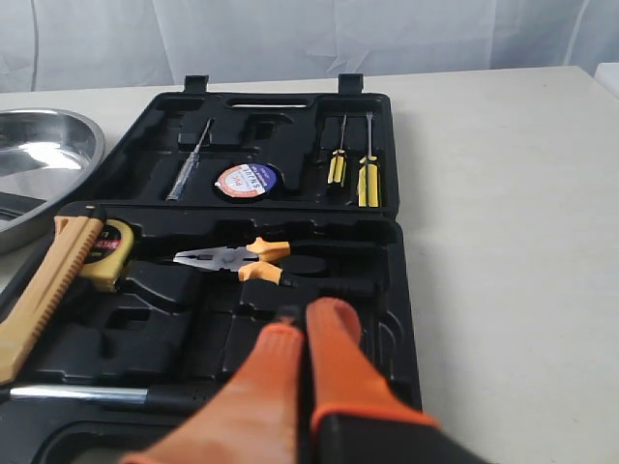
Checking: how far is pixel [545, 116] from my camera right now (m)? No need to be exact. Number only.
0.56
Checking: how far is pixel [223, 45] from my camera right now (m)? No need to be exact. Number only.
0.72
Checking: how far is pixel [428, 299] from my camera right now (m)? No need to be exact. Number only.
0.35
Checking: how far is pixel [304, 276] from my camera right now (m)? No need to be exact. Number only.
0.34
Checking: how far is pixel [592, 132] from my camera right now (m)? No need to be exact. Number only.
0.53
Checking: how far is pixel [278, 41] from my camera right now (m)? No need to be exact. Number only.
0.71
